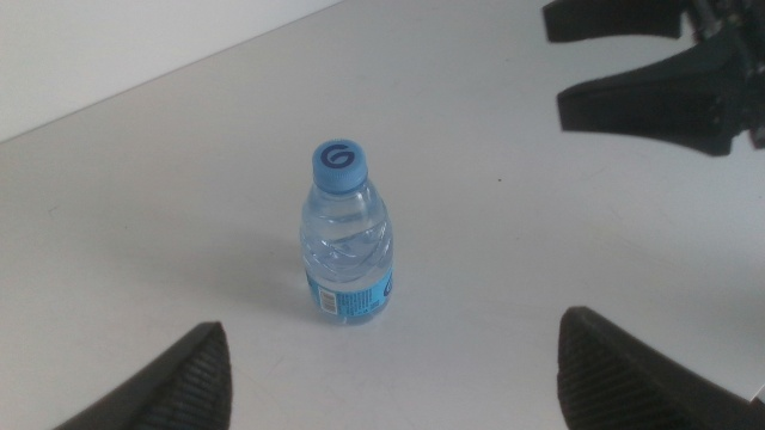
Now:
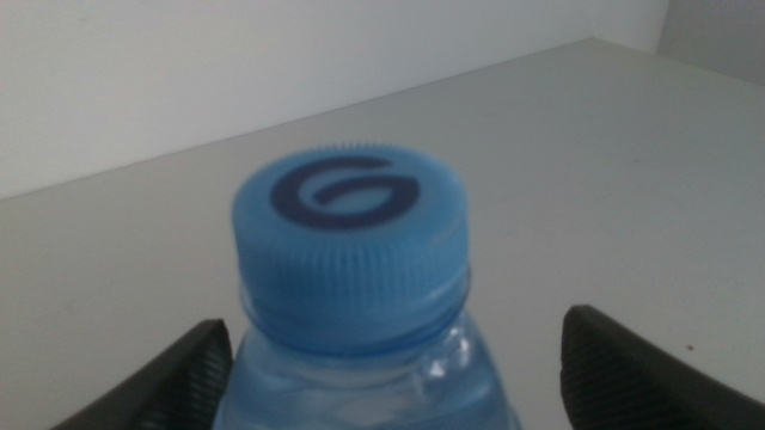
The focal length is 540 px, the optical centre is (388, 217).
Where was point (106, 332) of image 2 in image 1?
[198, 193]
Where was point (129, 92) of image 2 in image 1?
[158, 29]
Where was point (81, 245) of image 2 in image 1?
[160, 142]
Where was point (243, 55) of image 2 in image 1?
out of view
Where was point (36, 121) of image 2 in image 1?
[103, 57]
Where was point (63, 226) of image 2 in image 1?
[142, 129]
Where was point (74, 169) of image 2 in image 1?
[129, 84]
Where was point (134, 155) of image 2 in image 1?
[165, 70]
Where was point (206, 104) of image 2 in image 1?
[208, 28]
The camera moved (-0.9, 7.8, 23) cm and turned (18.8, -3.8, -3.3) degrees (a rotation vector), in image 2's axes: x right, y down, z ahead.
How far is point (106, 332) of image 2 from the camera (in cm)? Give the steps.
In image 1: (198, 193)
Lens distortion: small
Without the rotation = (198, 193) rotated by (-18.8, 3.8, 3.3) degrees = (228, 363)
Disparity in x = 228 - 106 = 122 px
Pixels from centre = 228 - 388 = -160 px
Depth = (focal length * move right - pixels from centre * move ahead) / disparity = (540 * (-0.9) - (-160) * 23) / 122 = (-486 - (-3680)) / 122 = 3194 / 122 = 26.2 cm
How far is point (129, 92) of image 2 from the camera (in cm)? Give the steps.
In image 1: (158, 29)
Lens distortion: small
Without the rotation = (158, 29) rotated by (-18.8, 3.8, 3.3) degrees = (217, 205)
Disparity in y = 205 - 92 = 113 px
Pixels from centre = 205 - 217 = -12 px
Depth = (focal length * move down - pixels from centre * move ahead) / disparity = (540 * 7.8 - (-12) * 23) / 113 = (4212 - (-276)) / 113 = 4488 / 113 = 39.7 cm
